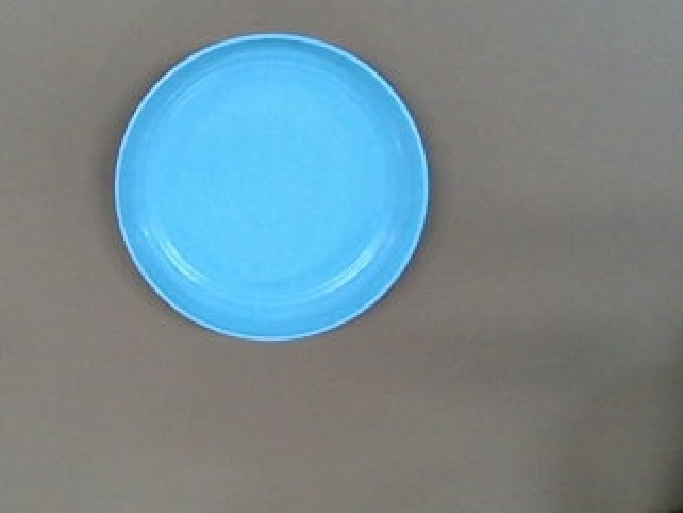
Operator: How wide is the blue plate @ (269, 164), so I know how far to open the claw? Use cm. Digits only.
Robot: 19.8
